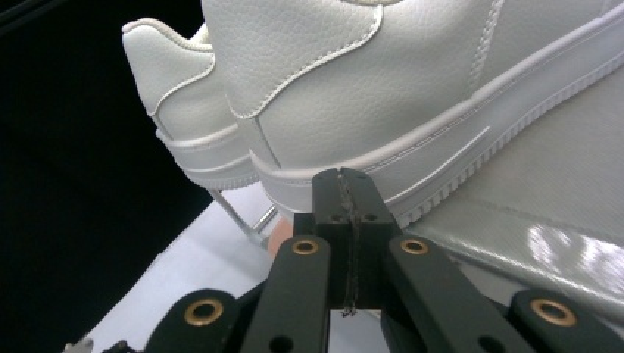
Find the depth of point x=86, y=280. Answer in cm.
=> 113.8 cm.
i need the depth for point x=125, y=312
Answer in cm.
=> 44.9 cm.
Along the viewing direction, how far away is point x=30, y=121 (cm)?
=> 92.0 cm.
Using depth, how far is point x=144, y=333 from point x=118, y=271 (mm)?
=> 983 mm.
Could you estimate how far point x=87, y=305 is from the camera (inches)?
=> 45.7 in.
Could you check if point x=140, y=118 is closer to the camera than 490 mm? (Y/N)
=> N.
